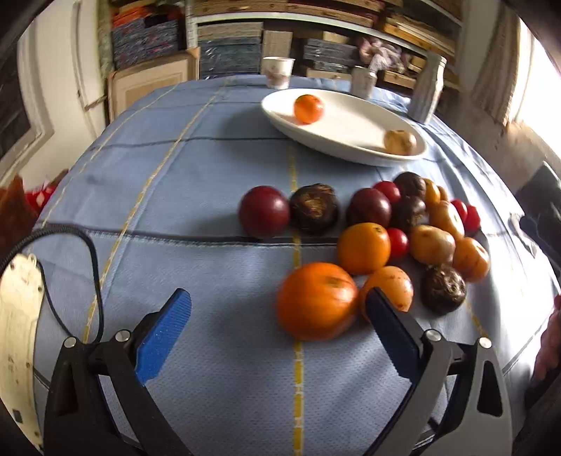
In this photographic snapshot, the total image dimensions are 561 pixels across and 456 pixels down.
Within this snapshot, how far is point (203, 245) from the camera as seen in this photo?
16.1cm

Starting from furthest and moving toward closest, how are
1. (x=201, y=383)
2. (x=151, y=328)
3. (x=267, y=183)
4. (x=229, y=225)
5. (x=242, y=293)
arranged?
1. (x=267, y=183)
2. (x=229, y=225)
3. (x=242, y=293)
4. (x=201, y=383)
5. (x=151, y=328)

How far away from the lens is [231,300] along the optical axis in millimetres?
133

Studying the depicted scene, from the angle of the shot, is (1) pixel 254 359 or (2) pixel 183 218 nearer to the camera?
(1) pixel 254 359

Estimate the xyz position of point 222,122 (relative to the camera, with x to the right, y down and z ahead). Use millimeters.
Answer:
(-86, -171, 301)

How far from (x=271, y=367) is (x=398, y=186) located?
187mm

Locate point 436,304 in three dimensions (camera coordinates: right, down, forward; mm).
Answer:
(117, 54, 121)

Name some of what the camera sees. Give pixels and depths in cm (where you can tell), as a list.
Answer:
- black cable (96, 273)
- wrinkled dark fruit (315, 209): 16.4 cm
- dark red plum (264, 211): 14.7 cm
- big orange (316, 301): 10.1 cm

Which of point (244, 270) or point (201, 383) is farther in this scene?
point (244, 270)

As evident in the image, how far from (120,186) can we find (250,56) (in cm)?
128.7

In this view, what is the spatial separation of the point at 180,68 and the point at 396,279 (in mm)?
1409

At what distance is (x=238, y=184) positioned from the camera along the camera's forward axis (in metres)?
0.207

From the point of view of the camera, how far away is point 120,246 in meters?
0.152

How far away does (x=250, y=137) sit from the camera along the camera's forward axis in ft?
0.881

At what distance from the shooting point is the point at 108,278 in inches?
5.17

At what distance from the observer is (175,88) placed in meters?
0.460

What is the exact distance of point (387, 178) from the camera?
0.764 ft

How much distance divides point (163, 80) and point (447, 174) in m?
1.413
